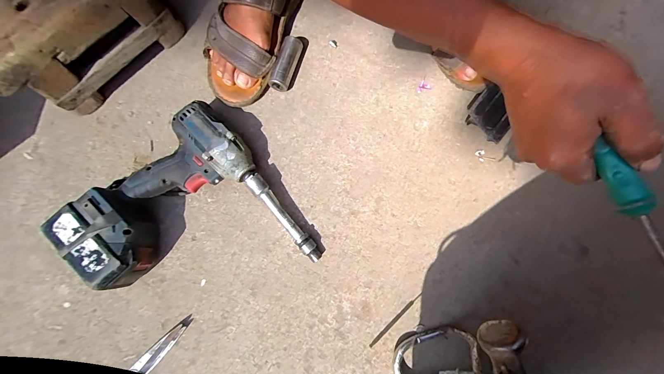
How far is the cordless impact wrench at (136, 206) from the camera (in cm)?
38.1
